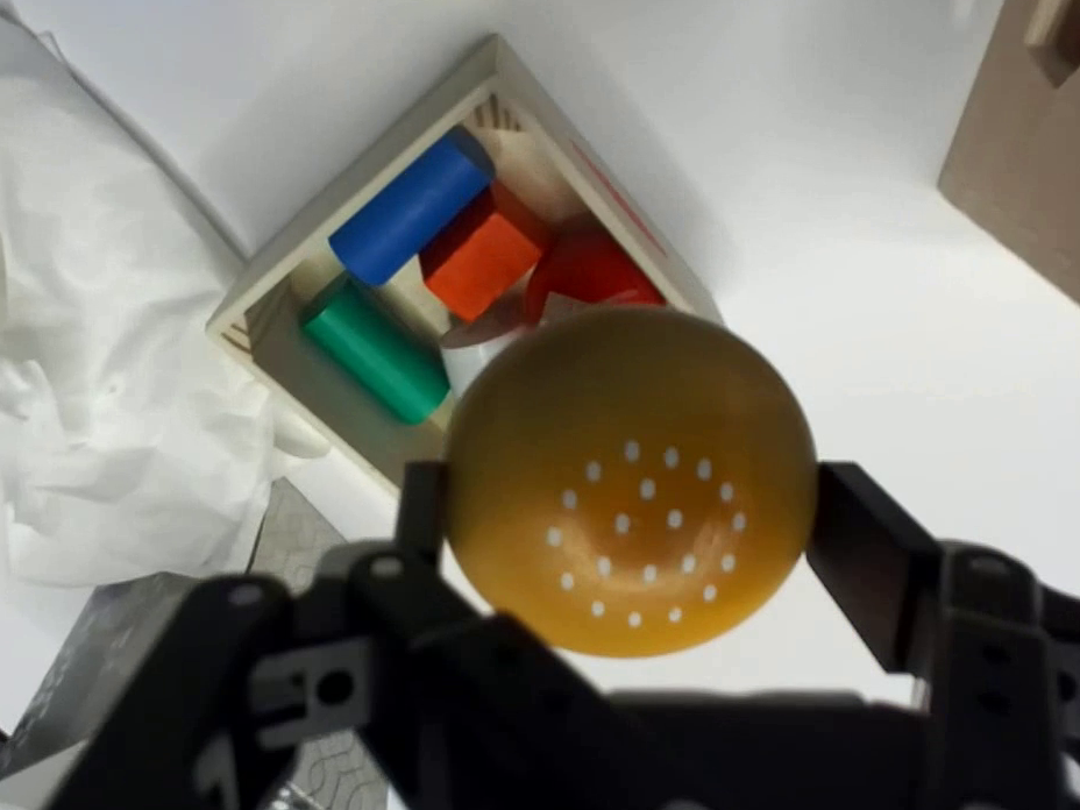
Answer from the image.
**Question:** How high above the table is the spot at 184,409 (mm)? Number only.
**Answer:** 39

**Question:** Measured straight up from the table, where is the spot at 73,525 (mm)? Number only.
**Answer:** 60

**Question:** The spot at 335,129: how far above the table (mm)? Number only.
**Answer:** 0

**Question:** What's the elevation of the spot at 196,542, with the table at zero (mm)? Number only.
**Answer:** 53

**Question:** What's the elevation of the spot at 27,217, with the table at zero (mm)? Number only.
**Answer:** 29

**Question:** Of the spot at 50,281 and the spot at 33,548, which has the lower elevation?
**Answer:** spot at 50,281

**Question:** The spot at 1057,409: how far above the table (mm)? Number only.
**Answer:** 0

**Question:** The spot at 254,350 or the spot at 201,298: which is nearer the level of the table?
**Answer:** spot at 201,298

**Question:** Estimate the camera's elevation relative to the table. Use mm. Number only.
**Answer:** 315

